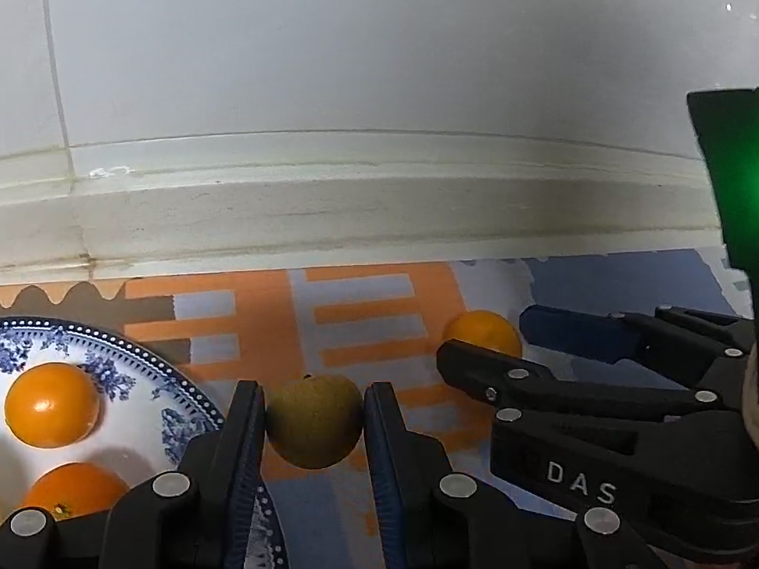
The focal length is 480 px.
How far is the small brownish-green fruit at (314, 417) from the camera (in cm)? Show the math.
True span ≈ 2.5 cm
Opposite edges: (313, 375), (316, 470)
Span in the image = √((316 − 313)² + (470 − 375)²) = 95 px
Depth = focal length × true span ÷ span in the image = 480 × 2.5 ÷ 95 = 12.6 cm
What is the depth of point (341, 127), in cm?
23.5
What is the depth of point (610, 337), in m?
0.166
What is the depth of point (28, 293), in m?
0.206
